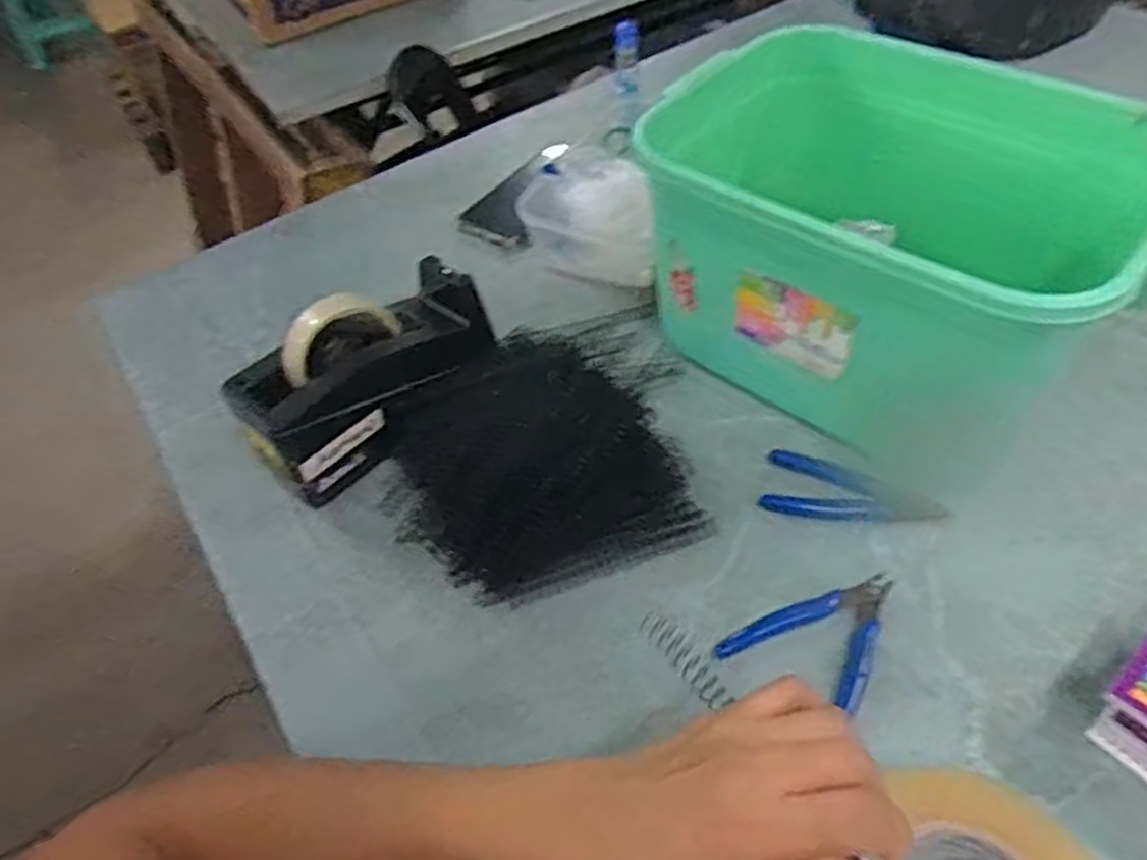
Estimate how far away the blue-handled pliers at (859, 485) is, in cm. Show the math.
Opposite edges: (758, 501), (948, 513)
Actual size parallel to the image plane: about 13.6 cm
Apparent size = sqrt((948 - 758)^2 + (513 - 501)^2) = 190 px
Focal length: about 800 px
Depth = focal length * actual size / apparent size = 800 * 13.6 / 190 = 57.3 cm
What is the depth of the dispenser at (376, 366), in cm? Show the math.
Opposite edges: (263, 460), (466, 272)
Actual size parallel to the image plane: about 21.5 cm
Apparent size = sqrt((466 - 263)^2 + (460 - 272)^2) = 277 px
Depth = focal length * actual size / apparent size = 800 * 21.5 / 277 = 62.1 cm
